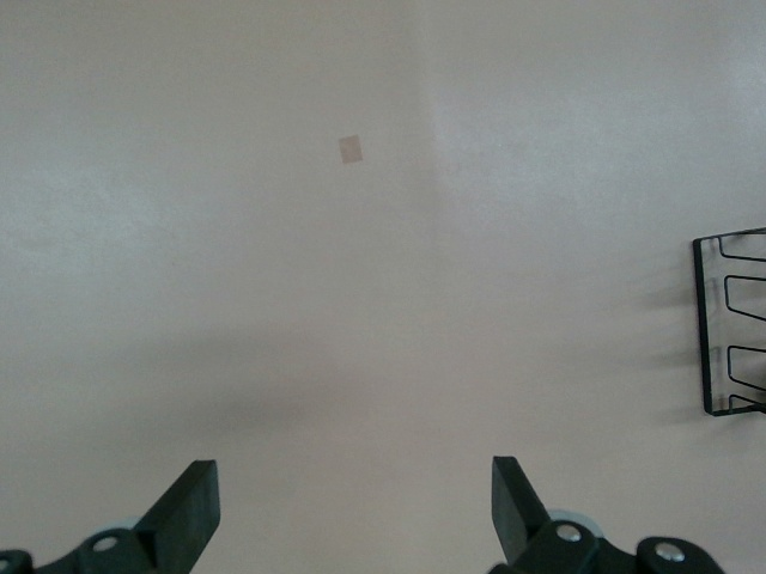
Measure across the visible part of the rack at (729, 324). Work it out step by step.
Actual size ≈ 22.9 cm
Edges: (728, 233), (728, 414)
Size in the image = 414 − 233 = 181 px
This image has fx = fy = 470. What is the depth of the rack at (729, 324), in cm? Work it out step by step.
Distance from the camera = focal length × actual size / size in the image = 470 × 22.9 / 181 = 59.5 cm
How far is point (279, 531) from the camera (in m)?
0.598
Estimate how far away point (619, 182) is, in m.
0.555
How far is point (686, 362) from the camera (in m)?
0.581
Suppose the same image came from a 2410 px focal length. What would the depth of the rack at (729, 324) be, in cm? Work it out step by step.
Distance from the camera = focal length × actual size / size in the image = 2410 × 22.9 / 181 = 304.9 cm
